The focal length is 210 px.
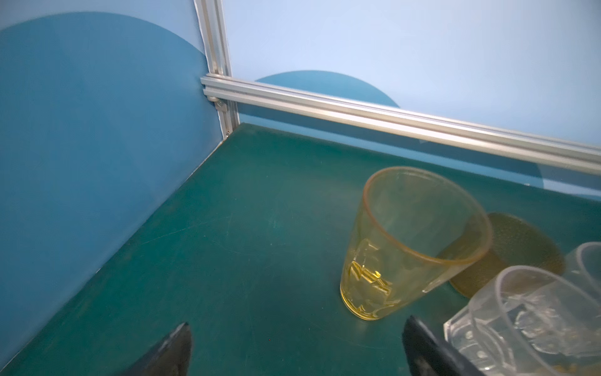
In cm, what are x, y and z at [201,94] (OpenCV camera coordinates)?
(-17.9, -19.7, 39.6)

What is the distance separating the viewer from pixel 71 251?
0.784ft

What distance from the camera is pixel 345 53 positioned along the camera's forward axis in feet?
1.12

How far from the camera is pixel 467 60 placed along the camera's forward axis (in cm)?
31.1

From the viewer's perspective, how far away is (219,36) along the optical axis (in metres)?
0.36

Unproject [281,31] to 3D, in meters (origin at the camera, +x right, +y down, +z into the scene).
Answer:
(-0.024, -0.268, 0.343)

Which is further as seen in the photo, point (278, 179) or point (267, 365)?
point (278, 179)

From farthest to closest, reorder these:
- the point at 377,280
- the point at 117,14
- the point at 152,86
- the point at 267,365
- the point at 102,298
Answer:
the point at 152,86 → the point at 117,14 → the point at 102,298 → the point at 267,365 → the point at 377,280

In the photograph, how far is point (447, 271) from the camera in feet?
0.41

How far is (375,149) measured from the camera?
16.78 inches

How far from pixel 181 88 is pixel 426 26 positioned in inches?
15.32

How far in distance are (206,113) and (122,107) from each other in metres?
0.16

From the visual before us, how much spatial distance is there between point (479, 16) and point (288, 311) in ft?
1.40

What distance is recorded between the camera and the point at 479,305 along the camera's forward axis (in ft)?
0.58

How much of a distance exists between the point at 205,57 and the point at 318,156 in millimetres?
269

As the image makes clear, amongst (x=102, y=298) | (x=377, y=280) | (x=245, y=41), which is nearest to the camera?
(x=377, y=280)

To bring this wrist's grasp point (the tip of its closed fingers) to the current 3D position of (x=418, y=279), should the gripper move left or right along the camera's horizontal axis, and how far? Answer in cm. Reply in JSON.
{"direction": "right", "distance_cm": 7.9}

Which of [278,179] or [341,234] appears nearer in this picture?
[341,234]

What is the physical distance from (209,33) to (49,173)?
30.0 cm

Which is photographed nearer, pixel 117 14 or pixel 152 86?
pixel 117 14

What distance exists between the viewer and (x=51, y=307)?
0.22m

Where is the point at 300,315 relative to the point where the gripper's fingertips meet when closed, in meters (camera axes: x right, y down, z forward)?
(0.006, 0.056, 0.128)

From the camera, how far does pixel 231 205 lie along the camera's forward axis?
31.3 centimetres

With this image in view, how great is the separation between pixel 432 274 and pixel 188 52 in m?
0.45

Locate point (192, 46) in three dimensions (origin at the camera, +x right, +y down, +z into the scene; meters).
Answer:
(-0.179, -0.258, 0.361)

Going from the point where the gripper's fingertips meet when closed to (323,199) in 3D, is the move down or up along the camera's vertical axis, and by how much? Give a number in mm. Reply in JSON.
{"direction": "up", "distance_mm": 62}

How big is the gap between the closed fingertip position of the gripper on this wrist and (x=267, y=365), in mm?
134
